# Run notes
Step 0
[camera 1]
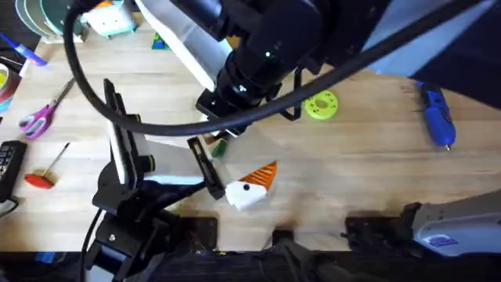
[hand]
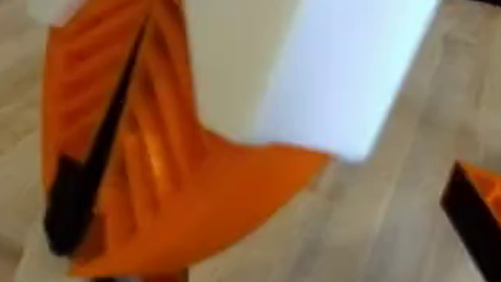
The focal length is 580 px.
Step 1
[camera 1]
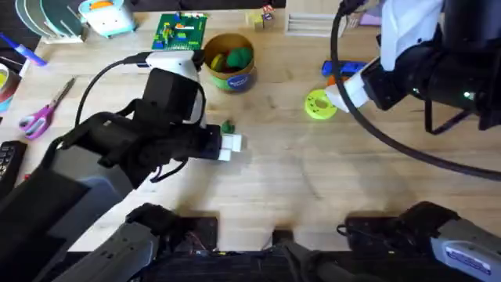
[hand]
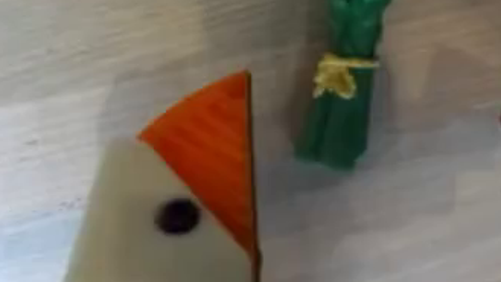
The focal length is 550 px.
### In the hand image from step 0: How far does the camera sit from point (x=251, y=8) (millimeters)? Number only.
100

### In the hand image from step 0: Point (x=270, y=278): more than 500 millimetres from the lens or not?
no

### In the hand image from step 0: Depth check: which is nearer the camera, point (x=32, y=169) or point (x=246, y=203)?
point (x=246, y=203)

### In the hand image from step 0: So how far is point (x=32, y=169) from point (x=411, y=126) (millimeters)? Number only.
354

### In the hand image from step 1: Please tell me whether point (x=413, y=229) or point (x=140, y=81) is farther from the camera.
point (x=413, y=229)

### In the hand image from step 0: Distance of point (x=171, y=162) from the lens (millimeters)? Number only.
124

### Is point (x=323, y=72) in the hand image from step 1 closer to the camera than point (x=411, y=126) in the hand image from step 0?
yes

